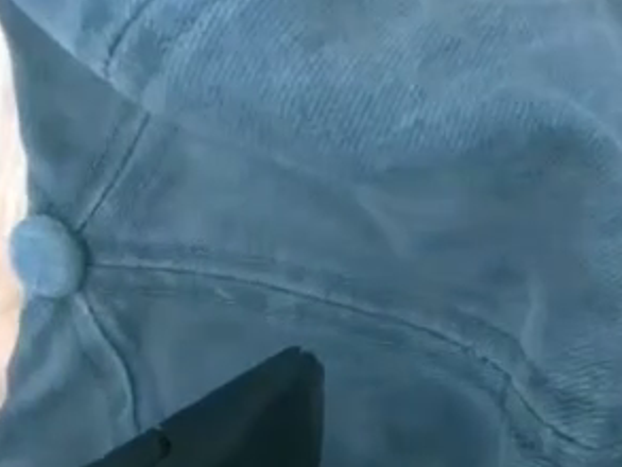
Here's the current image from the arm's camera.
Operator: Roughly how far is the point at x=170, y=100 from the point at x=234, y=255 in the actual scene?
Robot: ~1.1 inches
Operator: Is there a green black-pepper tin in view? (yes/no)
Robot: no
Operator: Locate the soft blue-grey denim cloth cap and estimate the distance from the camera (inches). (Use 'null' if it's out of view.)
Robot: x=468, y=209, 4.4 inches
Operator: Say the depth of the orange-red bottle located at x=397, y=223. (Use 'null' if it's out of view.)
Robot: null
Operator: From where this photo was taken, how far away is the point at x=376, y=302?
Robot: ~4.8 inches
